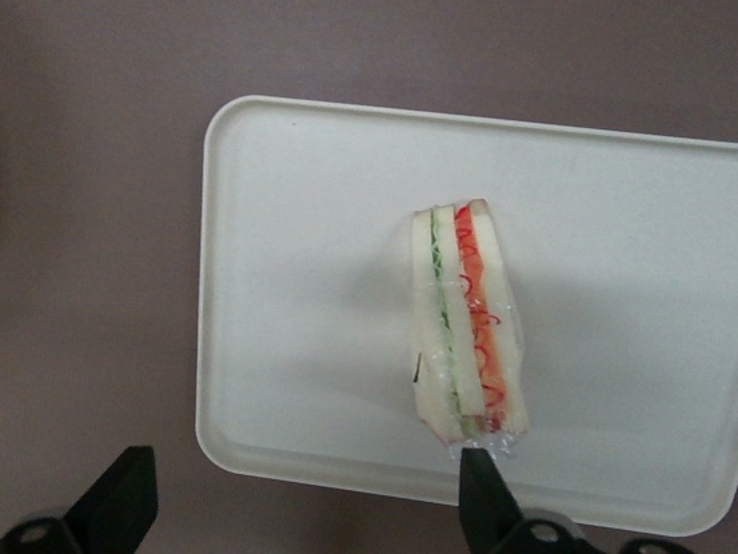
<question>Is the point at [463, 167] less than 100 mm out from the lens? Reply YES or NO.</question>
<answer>NO.</answer>
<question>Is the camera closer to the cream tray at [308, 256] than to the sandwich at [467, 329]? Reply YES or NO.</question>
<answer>NO.</answer>
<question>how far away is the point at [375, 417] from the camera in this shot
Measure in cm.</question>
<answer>Around 36.9 cm.</answer>
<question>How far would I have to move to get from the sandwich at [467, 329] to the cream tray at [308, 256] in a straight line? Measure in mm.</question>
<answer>Around 121 mm.</answer>
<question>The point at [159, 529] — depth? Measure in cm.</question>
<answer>Around 40.4 cm.</answer>
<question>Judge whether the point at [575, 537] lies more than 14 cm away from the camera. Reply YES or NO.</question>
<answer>NO.</answer>
